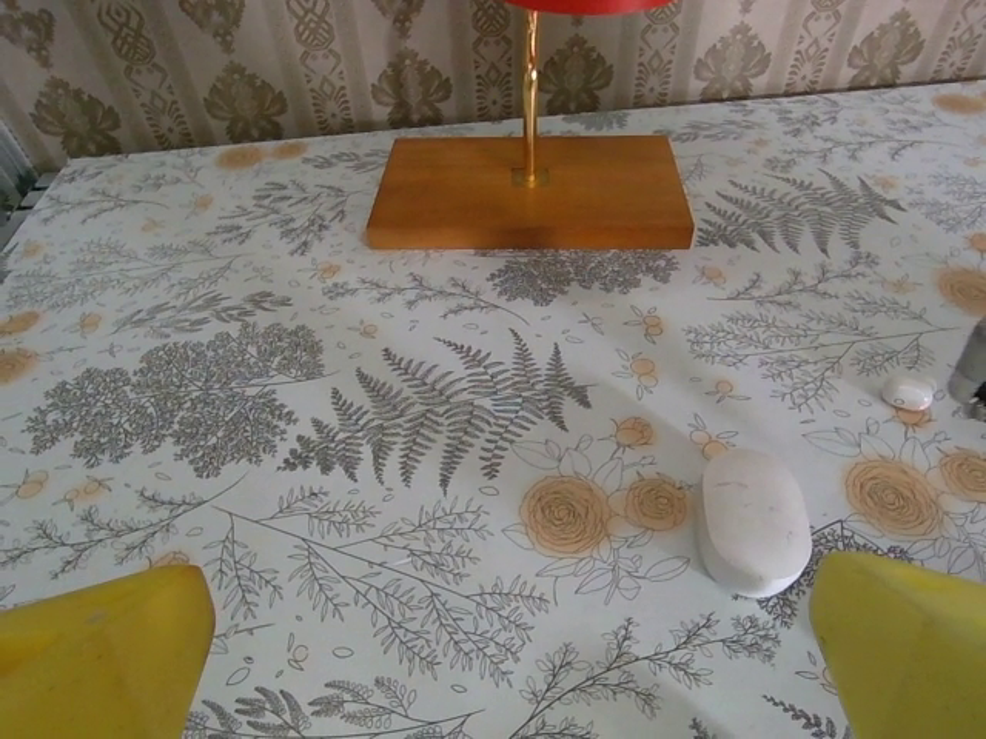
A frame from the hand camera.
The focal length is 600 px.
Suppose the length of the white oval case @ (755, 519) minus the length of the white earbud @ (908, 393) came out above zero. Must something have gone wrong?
no

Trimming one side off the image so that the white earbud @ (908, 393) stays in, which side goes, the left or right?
left

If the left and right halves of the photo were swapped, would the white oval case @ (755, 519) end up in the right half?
no

